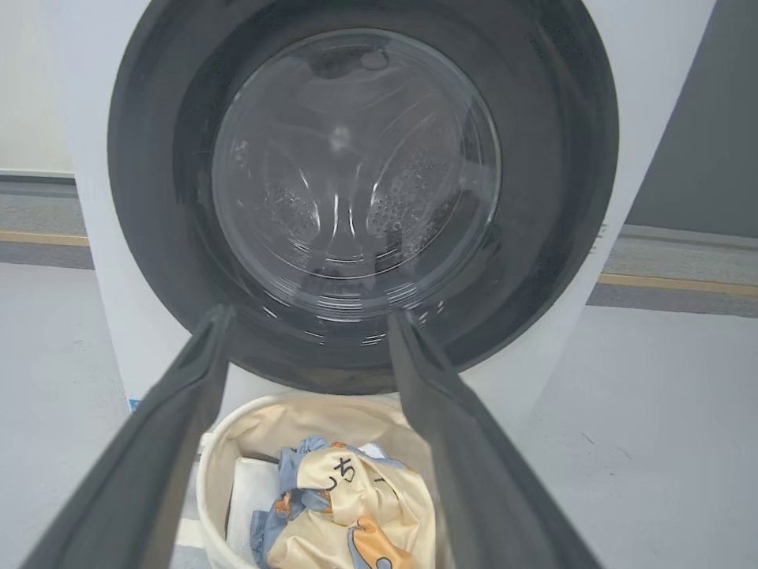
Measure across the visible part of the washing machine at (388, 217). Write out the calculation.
True size ≈ 58.9 cm
Opposite edges: (84, 217), (624, 217)
Size in the image = 624 - 84 = 540 px
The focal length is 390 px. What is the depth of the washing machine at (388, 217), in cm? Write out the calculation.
Distance = focal length · true size / size in the image = 390 · 58.9 / 540 = 42.5 cm
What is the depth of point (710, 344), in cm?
100.7
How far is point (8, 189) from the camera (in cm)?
127.9
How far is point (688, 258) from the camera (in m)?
1.202
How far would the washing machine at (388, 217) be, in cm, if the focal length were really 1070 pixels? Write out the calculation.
Distance = focal length · true size / size in the image = 1070 · 58.9 / 540 = 116.7 cm
